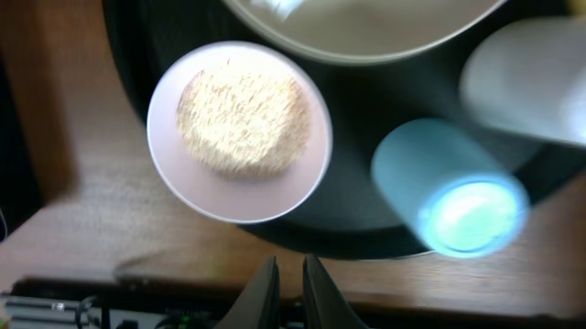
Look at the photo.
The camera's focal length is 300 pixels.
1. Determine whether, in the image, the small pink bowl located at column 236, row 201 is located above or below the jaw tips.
above
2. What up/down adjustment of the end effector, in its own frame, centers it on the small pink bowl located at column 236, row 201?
down by 5.3 cm
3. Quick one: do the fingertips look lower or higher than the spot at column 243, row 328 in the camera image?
higher
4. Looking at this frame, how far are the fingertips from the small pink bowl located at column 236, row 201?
14.0 cm
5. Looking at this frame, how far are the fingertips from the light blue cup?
10.9 cm
